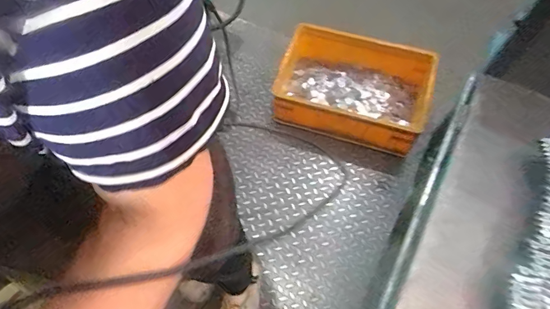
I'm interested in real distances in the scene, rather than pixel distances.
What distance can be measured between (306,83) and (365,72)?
0.213 m

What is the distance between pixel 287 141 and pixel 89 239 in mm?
1078

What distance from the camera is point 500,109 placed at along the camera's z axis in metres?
1.199

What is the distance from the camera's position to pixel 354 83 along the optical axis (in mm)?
1344

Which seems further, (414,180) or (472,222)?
(414,180)

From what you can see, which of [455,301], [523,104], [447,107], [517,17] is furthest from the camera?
[447,107]

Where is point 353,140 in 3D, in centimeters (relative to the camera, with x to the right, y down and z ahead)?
(25.9, -4.6, 127.5)

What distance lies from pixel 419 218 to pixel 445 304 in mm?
187

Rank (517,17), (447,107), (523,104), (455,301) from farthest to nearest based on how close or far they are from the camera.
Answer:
(447,107), (523,104), (517,17), (455,301)

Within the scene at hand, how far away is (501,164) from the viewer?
97.5cm

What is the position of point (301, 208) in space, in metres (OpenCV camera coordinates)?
(0.087, 0.174, 1.242)

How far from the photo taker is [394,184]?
4.126 ft

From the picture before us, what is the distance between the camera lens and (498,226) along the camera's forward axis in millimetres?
847

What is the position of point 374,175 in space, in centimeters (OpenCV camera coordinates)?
(32.6, 6.9, 127.0)

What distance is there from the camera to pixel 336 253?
46.23 inches

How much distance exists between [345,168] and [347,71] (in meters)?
0.361

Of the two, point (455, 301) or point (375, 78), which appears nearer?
point (455, 301)

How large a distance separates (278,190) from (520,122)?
0.785 metres

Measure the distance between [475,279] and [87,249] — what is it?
81.0cm

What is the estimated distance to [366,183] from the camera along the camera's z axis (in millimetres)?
1269

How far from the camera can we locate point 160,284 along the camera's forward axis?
236 millimetres

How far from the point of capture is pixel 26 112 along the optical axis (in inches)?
6.40

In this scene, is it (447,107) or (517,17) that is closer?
(517,17)
